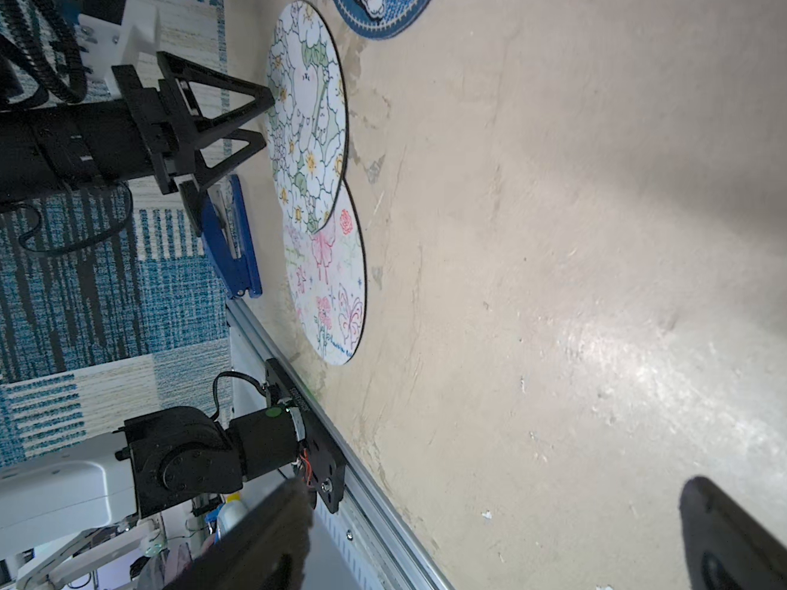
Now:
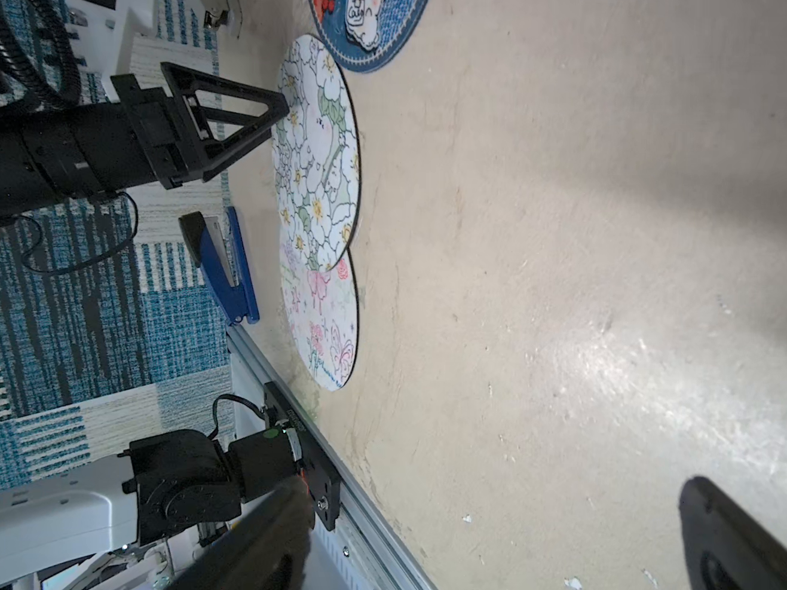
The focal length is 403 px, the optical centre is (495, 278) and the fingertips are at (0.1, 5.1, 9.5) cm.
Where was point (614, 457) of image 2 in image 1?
[666, 466]
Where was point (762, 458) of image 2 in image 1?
out of view
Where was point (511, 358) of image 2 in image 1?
[550, 352]
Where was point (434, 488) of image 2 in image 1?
[451, 480]
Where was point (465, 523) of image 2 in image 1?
[485, 519]
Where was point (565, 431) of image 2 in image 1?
[609, 435]
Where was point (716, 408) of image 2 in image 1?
out of view
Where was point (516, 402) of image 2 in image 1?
[552, 399]
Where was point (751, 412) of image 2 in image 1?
out of view
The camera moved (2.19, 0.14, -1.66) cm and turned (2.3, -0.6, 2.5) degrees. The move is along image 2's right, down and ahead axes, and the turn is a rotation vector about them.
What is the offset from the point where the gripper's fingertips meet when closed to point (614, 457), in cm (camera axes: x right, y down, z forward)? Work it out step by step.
In image 1: (666, 466)
Lens distortion: small
Corrected for the turn = (666, 466) rotated by (-2.3, 0.6, -2.5) degrees = (683, 479)
Disparity in x = 683 - 614 = 69 px
Pixels from centre = 683 - 495 = 188 px
Depth = (focal length · move right - pixels from centre · move ahead) / disparity = (403 · 2.19 - 188 · (-1.66)) / 69 = (882.57 - (-312.08)) / 69 = 1194.65 / 69 = 17.3 cm
Right of the camera ≈ 5.2 cm
Down from the camera ≈ 7.2 cm
Offset = (right, down, depth) - fingertips = (5.2, 7.2, 17.3) - (0.1, 5.1, 9.5) = (5.1, 2.1, 7.8) cm
Between the fingers? no
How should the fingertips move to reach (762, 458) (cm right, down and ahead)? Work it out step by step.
In image 1: out of view, so can't triangulate
Estimated depth ≈ 13.2 cm
Right of the camera ≈ 8.8 cm
Down from the camera ≈ 5.5 cm
Offset = (right, down, depth) - fingertips = (8.8, 5.5, 13.2) - (0.1, 5.1, 9.5) = (8.7, 0.4, 3.7) cm
Between the fingers? no
